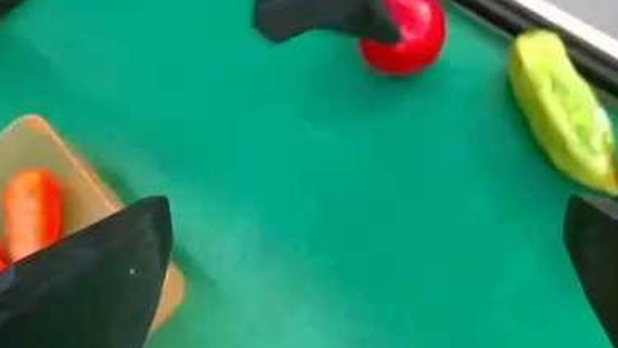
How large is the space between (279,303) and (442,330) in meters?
0.112

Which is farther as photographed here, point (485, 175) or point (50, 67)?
point (50, 67)

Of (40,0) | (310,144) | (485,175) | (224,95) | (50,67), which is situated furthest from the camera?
(40,0)

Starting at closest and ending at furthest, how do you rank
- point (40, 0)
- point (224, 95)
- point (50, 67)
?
point (224, 95), point (50, 67), point (40, 0)

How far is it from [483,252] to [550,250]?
0.043 metres

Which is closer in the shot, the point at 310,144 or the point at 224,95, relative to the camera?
the point at 310,144

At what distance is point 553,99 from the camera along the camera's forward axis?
0.354m

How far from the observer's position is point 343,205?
40.6 centimetres

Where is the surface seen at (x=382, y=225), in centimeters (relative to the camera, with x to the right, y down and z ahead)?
(5.3, 3.7, 39.3)

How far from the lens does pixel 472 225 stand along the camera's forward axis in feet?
1.242

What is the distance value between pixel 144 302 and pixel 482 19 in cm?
41.0

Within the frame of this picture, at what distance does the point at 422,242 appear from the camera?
1.256ft

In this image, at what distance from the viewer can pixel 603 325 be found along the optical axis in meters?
0.097

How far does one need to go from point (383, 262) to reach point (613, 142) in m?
0.171

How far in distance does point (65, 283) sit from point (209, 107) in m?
0.407

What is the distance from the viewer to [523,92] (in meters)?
0.377

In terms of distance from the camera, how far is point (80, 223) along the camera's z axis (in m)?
0.445

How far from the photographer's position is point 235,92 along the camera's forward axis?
18.48 inches

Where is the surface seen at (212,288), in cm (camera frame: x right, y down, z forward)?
(-7.0, 8.3, 40.5)

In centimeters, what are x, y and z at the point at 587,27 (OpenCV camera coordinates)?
(21.7, -11.4, 40.4)

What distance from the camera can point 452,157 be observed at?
1.316 feet

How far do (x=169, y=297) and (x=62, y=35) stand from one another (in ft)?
1.046

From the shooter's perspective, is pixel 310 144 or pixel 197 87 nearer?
pixel 310 144
